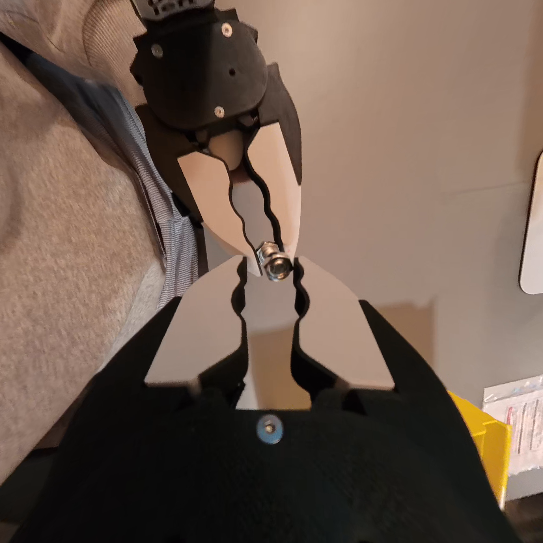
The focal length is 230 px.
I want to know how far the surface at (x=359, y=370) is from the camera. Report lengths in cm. ~6.7 centimetres.
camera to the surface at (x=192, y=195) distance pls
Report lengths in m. ~0.145 metres.
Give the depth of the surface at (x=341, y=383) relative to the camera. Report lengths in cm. ~6.4 centimetres.
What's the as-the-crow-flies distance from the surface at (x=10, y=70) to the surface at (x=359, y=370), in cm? ~33.7 centimetres.
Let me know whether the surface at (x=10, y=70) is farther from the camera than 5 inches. Yes.
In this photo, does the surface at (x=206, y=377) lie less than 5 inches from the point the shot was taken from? Yes.
